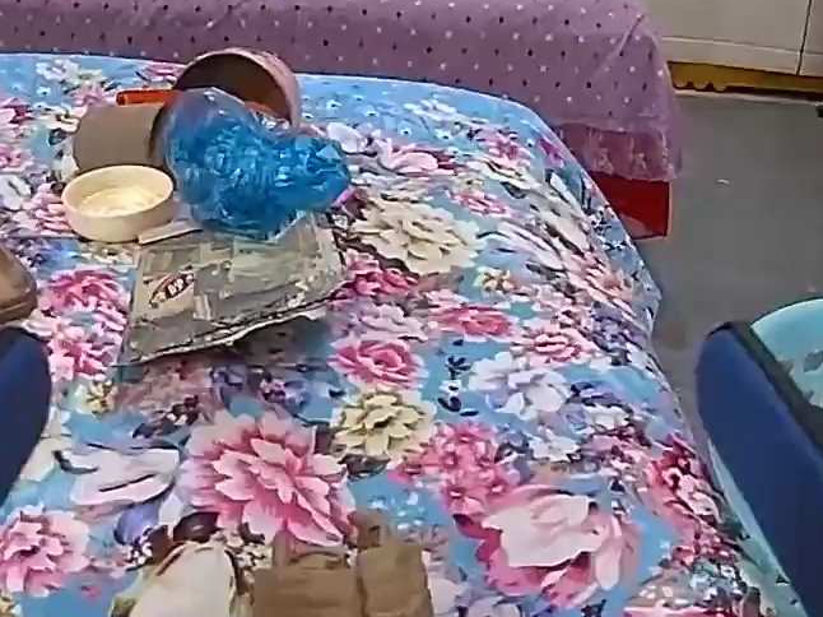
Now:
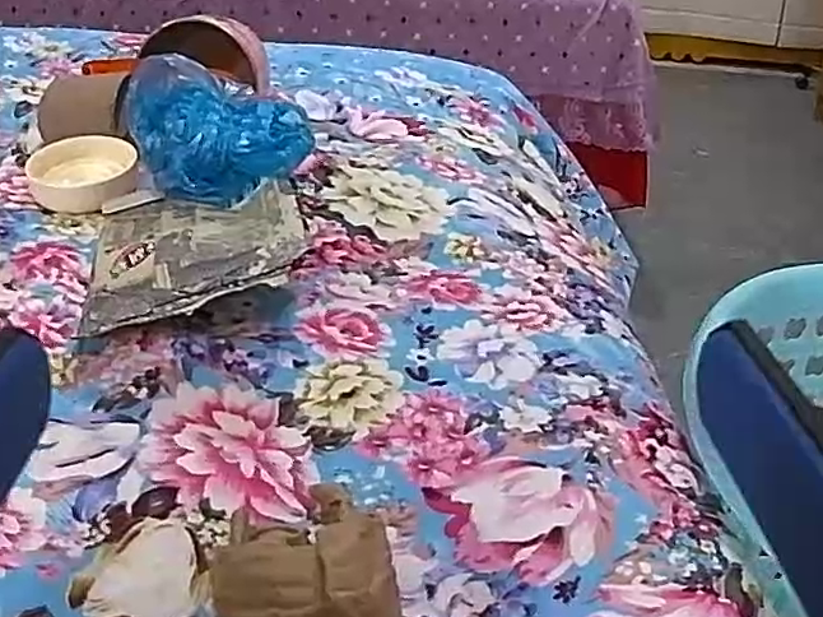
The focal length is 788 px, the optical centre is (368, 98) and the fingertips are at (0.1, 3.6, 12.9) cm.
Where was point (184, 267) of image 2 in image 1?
[223, 298]
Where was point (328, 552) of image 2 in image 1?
[368, 575]
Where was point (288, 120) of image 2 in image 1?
[326, 155]
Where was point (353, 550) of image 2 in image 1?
[391, 573]
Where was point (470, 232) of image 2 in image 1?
[500, 266]
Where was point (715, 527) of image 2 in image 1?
[734, 552]
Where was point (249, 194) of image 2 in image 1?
[285, 227]
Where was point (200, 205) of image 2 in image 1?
[238, 238]
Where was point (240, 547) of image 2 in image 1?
[280, 570]
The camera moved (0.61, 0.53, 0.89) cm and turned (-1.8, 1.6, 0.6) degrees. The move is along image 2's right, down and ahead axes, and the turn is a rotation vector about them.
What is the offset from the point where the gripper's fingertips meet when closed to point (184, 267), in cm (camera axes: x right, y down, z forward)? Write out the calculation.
Match in image 1: (223, 298)
Lens distortion: too large to triangulate
Depth ≈ 28.7 cm
Right of the camera ≈ -7.0 cm
Down from the camera ≈ 6.4 cm
Offset = (right, down, depth) - fingertips = (-7.0, 6.4, 28.7) - (0.1, 3.6, 12.9) = (-7.1, 2.8, 15.8) cm
Would closing now pinch that exact spot? no
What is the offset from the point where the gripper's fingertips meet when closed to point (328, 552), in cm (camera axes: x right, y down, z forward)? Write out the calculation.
Match in image 1: (368, 575)
Lens distortion: too large to triangulate
Depth ≈ 16.8 cm
Right of the camera ≈ -1.0 cm
Down from the camera ≈ 11.0 cm
Offset = (right, down, depth) - fingertips = (-1.0, 11.0, 16.8) - (0.1, 3.6, 12.9) = (-1.1, 7.4, 3.9) cm
Would closing now pinch that exact spot? no
